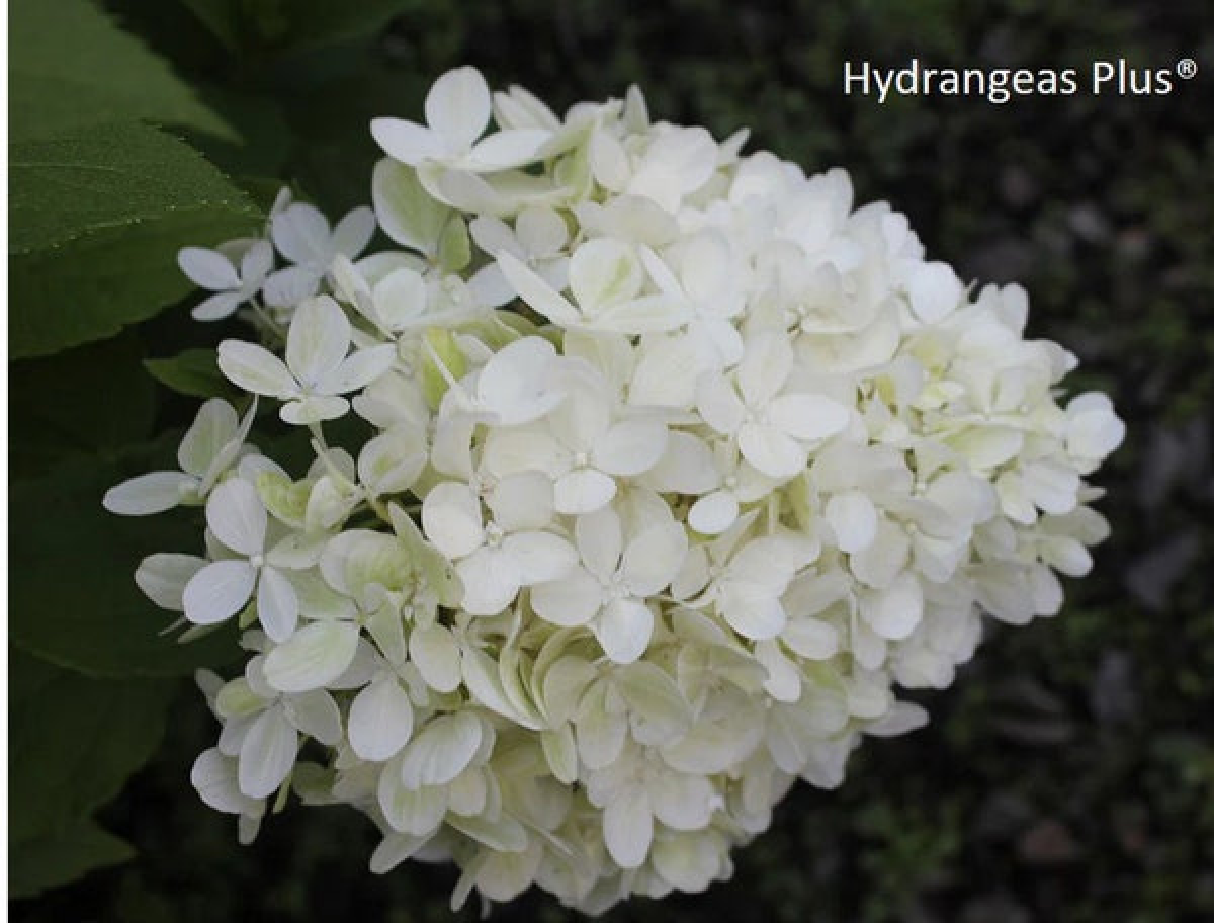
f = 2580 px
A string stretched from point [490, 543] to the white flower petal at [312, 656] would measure 39 mm.
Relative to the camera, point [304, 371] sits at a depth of 499 mm.
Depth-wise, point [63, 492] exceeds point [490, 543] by 95 mm.
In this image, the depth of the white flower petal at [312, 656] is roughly 476 mm.
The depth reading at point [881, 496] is 518 mm.
